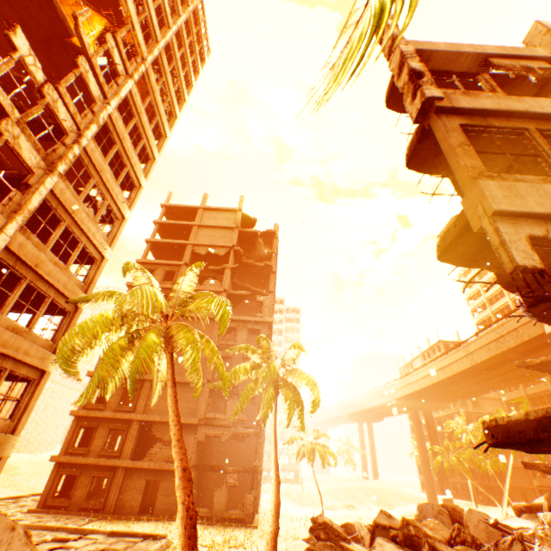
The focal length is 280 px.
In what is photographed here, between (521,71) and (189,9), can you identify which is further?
(189,9)

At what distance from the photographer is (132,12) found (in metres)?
15.8

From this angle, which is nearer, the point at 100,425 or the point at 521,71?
the point at 521,71

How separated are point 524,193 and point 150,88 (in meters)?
22.2

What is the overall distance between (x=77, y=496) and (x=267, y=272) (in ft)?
88.1

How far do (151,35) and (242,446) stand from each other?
121ft

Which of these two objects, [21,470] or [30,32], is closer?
[30,32]

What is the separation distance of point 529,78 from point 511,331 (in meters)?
33.0

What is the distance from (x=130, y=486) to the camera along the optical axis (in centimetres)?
2008

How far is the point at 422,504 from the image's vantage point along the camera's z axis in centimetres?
1402

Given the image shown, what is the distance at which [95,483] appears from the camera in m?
25.5

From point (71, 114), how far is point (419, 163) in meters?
14.3

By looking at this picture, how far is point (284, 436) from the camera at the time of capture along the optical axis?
6281 centimetres

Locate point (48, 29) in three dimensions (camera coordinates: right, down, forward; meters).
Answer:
(-11.53, -12.49, 14.00)

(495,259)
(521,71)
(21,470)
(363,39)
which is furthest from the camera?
(21,470)

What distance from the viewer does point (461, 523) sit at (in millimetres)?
14938

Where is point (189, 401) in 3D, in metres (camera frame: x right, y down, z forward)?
(-7.27, 10.70, 23.38)

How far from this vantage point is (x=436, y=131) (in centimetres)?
545

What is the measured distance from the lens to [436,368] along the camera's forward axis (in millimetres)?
44156

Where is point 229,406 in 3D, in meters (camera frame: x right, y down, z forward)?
(-3.88, 11.07, 23.23)

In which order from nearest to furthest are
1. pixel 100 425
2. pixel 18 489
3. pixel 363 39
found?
pixel 363 39, pixel 100 425, pixel 18 489

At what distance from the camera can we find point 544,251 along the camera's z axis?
4.88 meters

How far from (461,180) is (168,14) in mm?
26135
